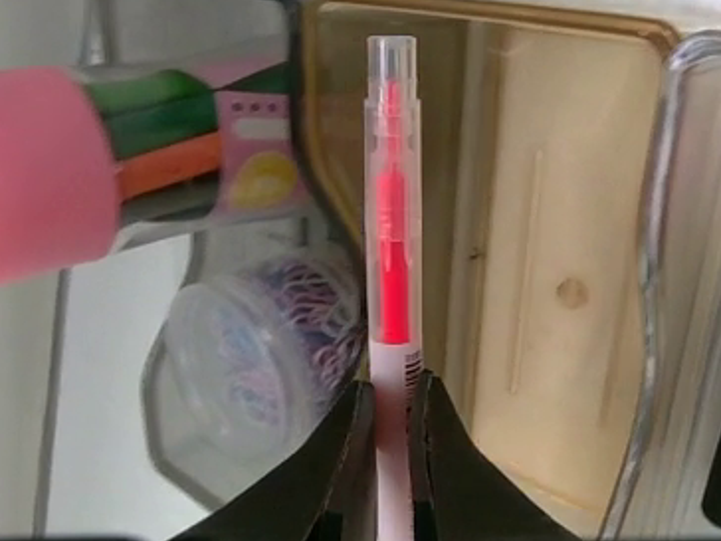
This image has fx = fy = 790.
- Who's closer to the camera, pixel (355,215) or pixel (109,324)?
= pixel (355,215)
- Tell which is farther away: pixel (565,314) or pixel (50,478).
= pixel (50,478)
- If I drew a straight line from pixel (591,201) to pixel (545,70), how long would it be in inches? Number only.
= 1.4
